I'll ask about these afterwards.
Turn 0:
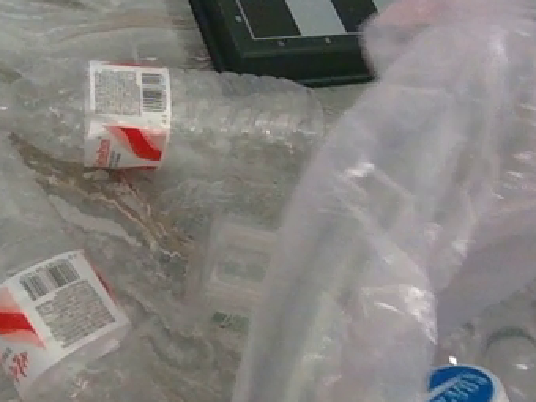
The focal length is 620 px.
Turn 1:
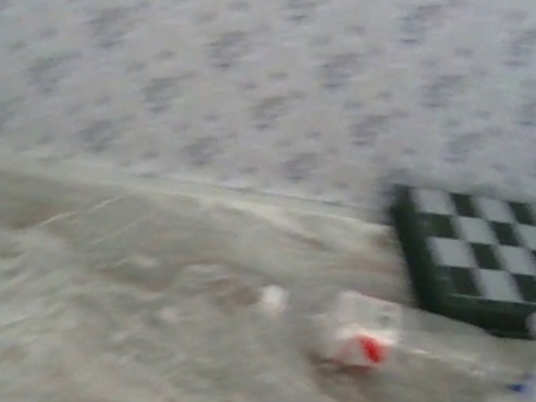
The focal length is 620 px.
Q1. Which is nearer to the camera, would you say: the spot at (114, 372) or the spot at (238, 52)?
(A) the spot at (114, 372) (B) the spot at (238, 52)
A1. A

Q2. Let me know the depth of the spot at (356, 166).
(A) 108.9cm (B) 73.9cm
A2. B

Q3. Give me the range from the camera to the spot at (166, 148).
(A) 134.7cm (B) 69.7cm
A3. B

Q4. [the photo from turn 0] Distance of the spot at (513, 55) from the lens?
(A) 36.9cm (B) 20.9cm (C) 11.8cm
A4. C

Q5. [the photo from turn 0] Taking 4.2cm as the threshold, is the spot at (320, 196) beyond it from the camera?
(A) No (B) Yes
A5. B

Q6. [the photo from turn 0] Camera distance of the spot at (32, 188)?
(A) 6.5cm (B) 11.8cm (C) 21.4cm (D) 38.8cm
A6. D

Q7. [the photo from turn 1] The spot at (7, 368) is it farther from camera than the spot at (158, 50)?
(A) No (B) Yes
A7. A

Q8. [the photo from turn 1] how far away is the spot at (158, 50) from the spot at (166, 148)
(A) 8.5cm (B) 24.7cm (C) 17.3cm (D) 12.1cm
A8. D

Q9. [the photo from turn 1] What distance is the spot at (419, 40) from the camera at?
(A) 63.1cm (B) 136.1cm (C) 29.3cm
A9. A

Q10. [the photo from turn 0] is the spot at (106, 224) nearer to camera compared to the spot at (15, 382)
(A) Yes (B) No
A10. B

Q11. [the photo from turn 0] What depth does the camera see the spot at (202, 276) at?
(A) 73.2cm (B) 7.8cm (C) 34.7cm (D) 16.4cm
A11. C

